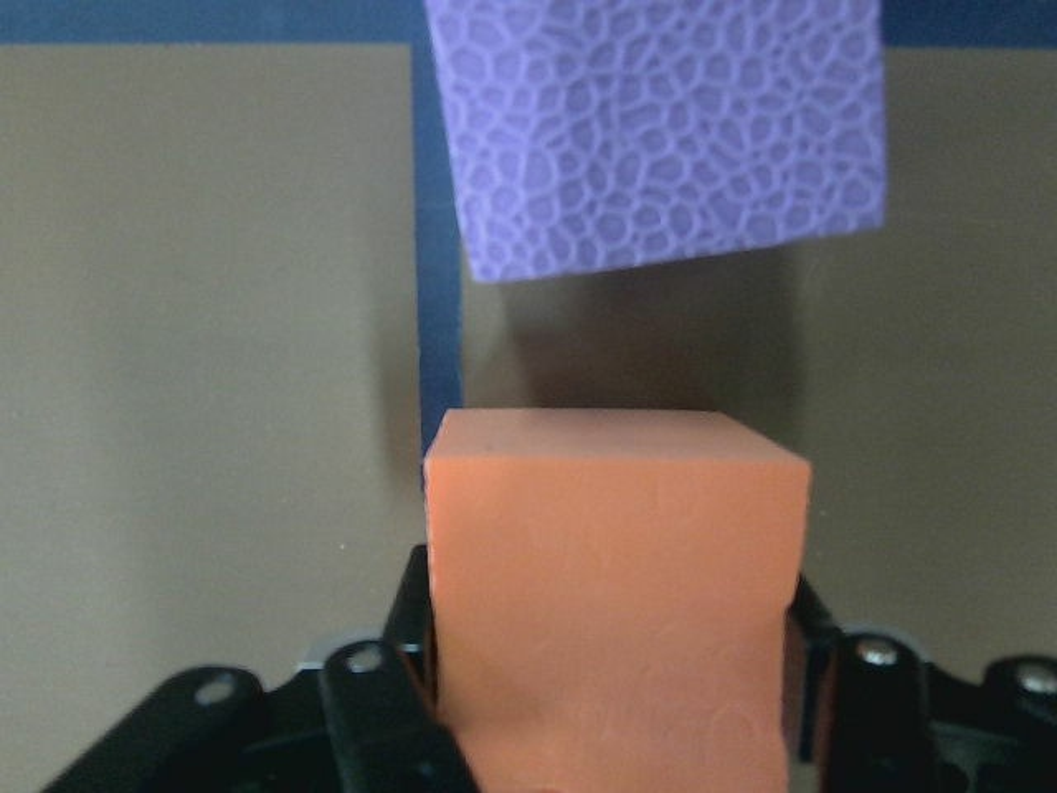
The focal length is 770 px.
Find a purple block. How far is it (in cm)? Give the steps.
Location: (630, 132)
Edge pixels: (450, 140), (884, 140)
Span in pixels = 884 − 450 = 434 px
Physical span ≈ 5.8 cm
Distance = focal length × physical span / span in pixels = 770 × 5.8 / 434 = 10.3 cm
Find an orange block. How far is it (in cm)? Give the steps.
Location: (615, 549)
Edge pixels: (433, 601), (788, 601)
Span in pixels = 788 − 433 = 355 px
Physical span ≈ 5.9 cm
Distance = focal length × physical span / span in pixels = 770 × 5.9 / 355 = 12.8 cm
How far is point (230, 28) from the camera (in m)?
0.161
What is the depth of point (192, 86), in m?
0.164
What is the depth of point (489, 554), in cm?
12.5
